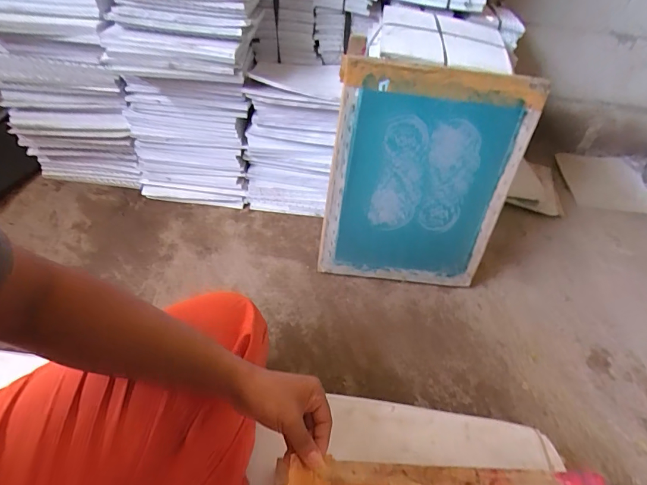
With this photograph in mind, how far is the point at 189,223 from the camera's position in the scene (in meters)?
0.936

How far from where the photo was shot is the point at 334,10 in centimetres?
79.1

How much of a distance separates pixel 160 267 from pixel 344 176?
46.1 cm

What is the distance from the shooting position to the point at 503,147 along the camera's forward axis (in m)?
0.716

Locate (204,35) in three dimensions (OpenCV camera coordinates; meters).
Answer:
(-0.229, -0.398, 0.729)

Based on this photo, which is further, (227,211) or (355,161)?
(227,211)

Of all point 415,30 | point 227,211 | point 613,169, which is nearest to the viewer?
point 415,30

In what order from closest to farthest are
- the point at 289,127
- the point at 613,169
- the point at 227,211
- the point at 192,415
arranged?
1. the point at 192,415
2. the point at 289,127
3. the point at 227,211
4. the point at 613,169

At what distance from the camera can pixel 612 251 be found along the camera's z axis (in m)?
1.037

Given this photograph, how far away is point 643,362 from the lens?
2.610 feet

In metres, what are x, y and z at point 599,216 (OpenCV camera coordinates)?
(0.819, -0.077, 1.124)

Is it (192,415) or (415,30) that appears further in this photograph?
(415,30)

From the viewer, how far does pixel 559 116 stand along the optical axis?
1199mm

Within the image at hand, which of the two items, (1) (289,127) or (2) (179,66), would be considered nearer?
(2) (179,66)

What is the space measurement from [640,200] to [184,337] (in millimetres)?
1374

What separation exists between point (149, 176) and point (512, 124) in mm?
836

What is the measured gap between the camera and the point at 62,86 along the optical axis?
32.00 inches

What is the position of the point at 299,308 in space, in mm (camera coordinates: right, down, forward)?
(-52, 143, 823)

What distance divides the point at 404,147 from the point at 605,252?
0.716 m

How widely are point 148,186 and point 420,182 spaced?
0.682 metres

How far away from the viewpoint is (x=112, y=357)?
39.7cm

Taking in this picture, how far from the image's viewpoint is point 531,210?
1084 mm

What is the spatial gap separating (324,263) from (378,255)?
126 mm
